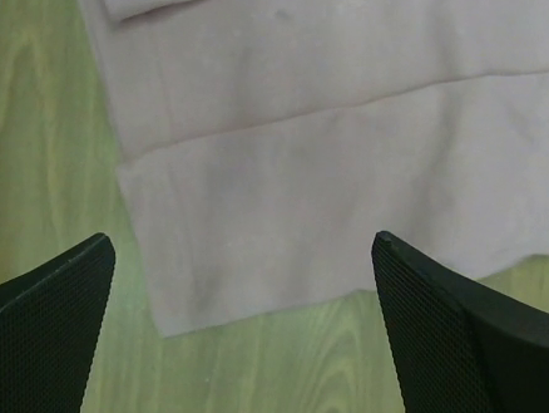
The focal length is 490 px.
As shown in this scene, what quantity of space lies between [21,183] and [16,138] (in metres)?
0.022

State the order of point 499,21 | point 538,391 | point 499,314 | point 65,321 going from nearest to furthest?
point 538,391, point 499,314, point 65,321, point 499,21

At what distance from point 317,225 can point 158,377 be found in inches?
4.42

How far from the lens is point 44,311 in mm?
105

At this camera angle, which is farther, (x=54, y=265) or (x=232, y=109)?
(x=232, y=109)

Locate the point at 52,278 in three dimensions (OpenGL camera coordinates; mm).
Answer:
(-50, -16, -109)

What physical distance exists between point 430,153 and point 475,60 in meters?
0.048

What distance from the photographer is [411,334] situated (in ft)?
0.386

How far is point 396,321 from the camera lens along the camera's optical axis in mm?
130

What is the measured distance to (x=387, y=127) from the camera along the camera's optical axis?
0.235m

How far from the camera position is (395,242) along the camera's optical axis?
0.136 meters

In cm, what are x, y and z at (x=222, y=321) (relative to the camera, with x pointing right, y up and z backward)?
(-2.6, -5.8, -24.9)

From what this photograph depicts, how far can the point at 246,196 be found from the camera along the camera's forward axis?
23.9 centimetres

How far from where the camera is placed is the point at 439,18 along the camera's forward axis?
0.744ft

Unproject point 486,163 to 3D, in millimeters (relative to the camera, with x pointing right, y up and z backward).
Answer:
(103, 21, -240)

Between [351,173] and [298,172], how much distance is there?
2.5cm

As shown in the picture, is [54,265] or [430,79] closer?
[54,265]

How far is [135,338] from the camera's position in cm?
24.9

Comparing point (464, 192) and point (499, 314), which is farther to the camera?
point (464, 192)

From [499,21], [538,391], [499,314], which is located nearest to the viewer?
[538,391]

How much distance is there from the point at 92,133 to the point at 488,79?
190 mm

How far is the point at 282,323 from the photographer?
25.0cm

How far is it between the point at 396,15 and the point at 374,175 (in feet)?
0.247
